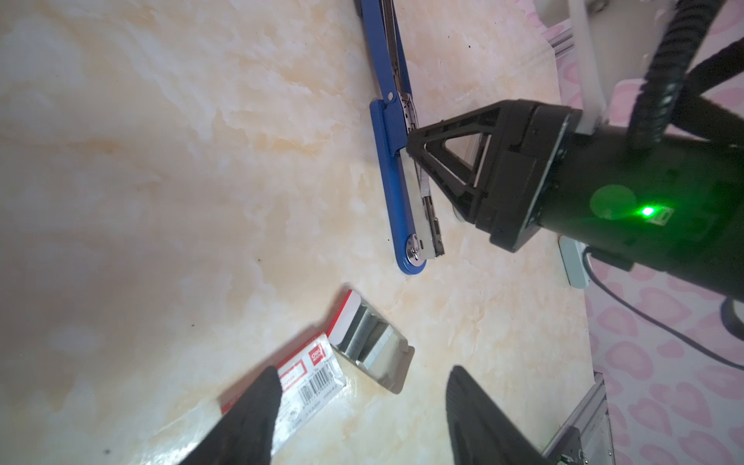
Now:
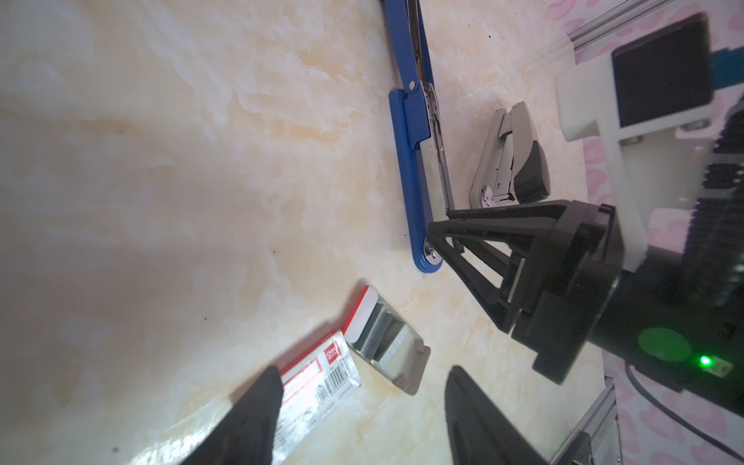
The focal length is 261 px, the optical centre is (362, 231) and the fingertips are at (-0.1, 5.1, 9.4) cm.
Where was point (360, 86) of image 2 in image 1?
[341, 99]
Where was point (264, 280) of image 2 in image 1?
[250, 287]
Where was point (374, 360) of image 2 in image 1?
[359, 361]
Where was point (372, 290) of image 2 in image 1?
[355, 294]
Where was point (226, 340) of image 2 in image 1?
[213, 345]
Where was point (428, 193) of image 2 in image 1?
[408, 198]
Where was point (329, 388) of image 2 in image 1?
[314, 389]
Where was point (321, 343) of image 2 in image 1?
[306, 346]
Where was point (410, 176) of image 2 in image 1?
[392, 183]
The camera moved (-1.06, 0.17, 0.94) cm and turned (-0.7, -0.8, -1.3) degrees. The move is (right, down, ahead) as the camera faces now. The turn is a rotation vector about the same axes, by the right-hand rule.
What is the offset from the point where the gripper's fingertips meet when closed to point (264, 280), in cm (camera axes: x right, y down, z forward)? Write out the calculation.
Same point in image 1: (250, 287)
Lens distortion: small
Without the rotation = (250, 287) rotated by (0.7, 0.8, 1.3) degrees = (253, 281)
Parallax in x = 253 − 264 = -11 px
Pixels from centre = 253 − 362 = -109 px
Depth = (focal length × move right − pixels from centre × move ahead) ÷ parallax = (261 × (-1.06) − (-109) × 0.94) ÷ (-11) = (-276.66 − (-102.46)) ÷ (-11) = -174.2 ÷ (-11) = 15.8 cm
Right of the camera ≈ -6.0 cm
Down from the camera ≈ 2.8 cm
From the fingertips = (right, down, depth) − fingertips = (-6.0, 2.8, 15.8) − (-0.1, 5.1, 9.4) = (-5.9, -2.3, 6.4) cm
Between the fingers? no
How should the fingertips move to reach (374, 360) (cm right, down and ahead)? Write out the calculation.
Same point in image 1: (359, 361)
Lens distortion: small
Without the rotation = (359, 361) rotated by (0.7, 0.8, 1.3) degrees = (360, 357)
Parallax in x = 360 − 374 = -14 px
Pixels from centre = 360 − 362 = -2 px
Depth = (focal length × move right − pixels from centre × move ahead) ÷ parallax = (261 × (-1.06) − (-2) × 0.94) ÷ (-14) = (-276.66 − (-1.88)) ÷ (-14) = -274.78 ÷ (-14) = 19.6 cm
Right of the camera ≈ 0.9 cm
Down from the camera ≈ 9.1 cm
From the fingertips = (right, down, depth) − fingertips = (0.9, 9.1, 19.6) − (-0.1, 5.1, 9.4) = (1.0, 4.0, 10.2) cm
Between the fingers? no
